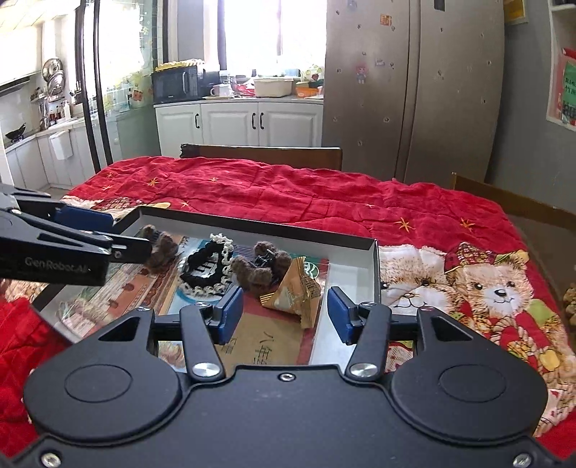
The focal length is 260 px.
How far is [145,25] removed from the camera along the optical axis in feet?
4.980

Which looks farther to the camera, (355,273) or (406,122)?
(406,122)

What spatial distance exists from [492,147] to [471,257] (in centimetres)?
118.1

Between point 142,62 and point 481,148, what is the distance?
2.431 metres

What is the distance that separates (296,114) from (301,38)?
0.746 meters

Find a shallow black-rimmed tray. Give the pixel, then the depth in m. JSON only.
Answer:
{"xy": [374, 266], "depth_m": 0.253}

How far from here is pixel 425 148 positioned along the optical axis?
1147 millimetres

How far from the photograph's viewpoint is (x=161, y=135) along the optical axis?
192.6 cm

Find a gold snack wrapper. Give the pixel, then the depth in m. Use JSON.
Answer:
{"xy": [293, 292], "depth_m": 0.219}

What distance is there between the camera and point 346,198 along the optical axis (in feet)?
1.441

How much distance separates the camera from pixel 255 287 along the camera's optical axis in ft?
0.798

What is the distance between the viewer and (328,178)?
1.633 feet

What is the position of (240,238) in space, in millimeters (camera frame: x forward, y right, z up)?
(315, -54, -14)

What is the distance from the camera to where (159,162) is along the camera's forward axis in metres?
0.583

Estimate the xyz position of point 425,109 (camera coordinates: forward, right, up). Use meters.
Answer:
(1.059, 0.659, 0.550)

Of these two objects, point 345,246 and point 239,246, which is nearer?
point 345,246

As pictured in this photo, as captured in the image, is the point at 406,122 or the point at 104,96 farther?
the point at 104,96

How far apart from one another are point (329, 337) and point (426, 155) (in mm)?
1237

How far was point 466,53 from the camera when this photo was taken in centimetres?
84.1
